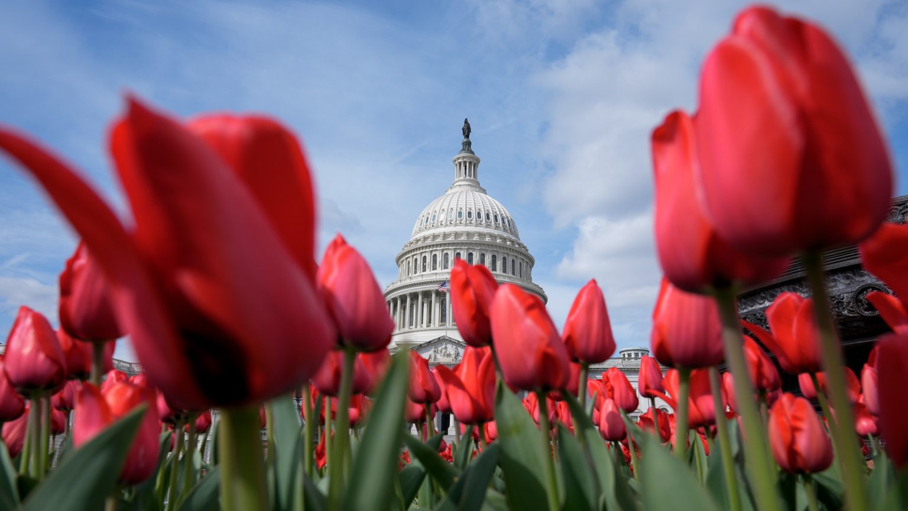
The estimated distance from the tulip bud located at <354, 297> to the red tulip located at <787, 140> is 233 mm.
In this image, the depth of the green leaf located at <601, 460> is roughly 447 mm.
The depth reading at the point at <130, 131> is 224 mm.
